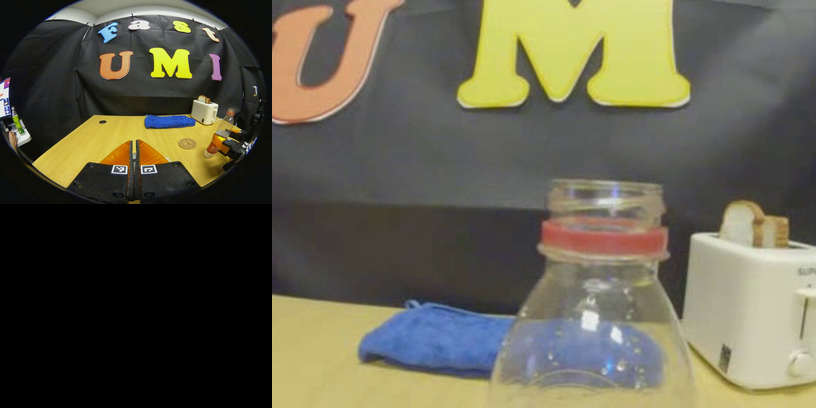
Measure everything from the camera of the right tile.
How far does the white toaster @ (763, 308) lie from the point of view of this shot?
39 cm
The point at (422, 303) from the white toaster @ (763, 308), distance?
55 cm
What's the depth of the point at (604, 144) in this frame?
64 cm
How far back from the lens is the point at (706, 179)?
61 cm
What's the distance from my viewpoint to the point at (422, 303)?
72 cm
